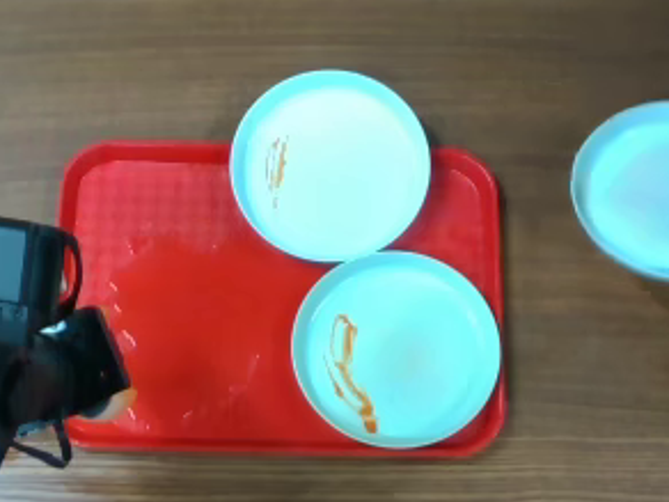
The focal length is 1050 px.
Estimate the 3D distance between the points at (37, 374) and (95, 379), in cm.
13.1
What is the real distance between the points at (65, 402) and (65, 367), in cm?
2.8
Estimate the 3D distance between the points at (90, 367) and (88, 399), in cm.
2.3
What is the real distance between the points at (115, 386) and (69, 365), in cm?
4.2
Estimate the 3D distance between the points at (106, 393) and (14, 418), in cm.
16.2
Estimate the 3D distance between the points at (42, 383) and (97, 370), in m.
0.120
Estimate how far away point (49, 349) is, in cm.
68.1
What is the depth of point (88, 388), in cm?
73.5
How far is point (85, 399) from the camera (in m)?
0.736
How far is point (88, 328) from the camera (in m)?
0.734
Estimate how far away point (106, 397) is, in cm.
73.3
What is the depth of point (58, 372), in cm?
68.2
